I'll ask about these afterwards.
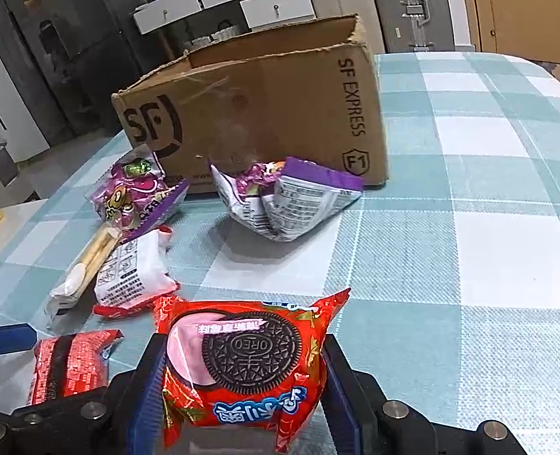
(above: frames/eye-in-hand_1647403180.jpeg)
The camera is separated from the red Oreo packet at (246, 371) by 97 mm.
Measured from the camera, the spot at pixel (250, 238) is 235 mm away.
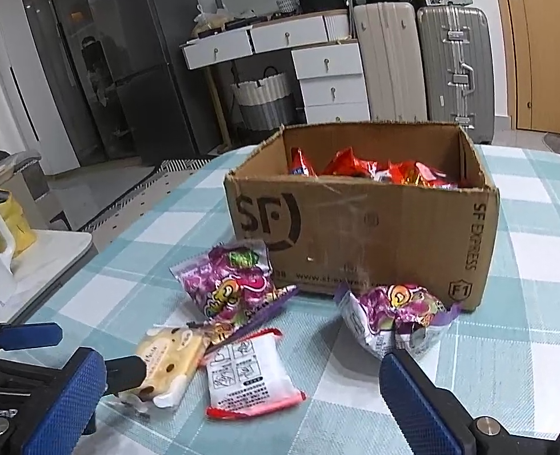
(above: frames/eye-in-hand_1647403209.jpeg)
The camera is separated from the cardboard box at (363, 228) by 235 mm.
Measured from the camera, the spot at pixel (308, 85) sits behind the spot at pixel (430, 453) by 1657 mm.
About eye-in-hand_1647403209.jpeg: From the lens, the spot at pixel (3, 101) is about 2441 mm away.
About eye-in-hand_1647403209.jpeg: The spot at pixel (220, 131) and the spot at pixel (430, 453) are 2346 mm apart.
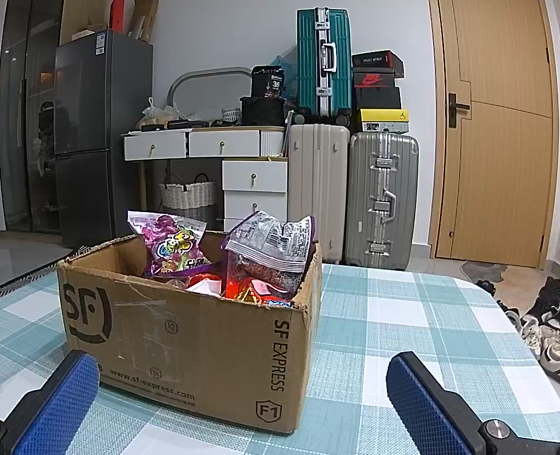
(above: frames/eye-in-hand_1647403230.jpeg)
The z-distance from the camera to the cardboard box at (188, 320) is 207 mm.
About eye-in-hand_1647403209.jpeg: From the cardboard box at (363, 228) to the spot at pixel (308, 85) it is 1670 mm.
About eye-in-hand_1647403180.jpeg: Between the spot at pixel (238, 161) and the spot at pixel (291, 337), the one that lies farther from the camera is the spot at pixel (238, 161).
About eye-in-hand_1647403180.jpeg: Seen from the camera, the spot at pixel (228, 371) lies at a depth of 97 mm.
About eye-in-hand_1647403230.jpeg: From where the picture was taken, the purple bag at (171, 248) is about 305 mm away.
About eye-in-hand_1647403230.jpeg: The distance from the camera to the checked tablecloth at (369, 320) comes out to 399 mm.
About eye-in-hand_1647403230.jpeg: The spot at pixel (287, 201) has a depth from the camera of 1799 mm.
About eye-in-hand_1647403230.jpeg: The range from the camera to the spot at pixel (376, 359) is 316 mm.
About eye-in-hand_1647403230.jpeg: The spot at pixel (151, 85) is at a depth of 2225 mm.
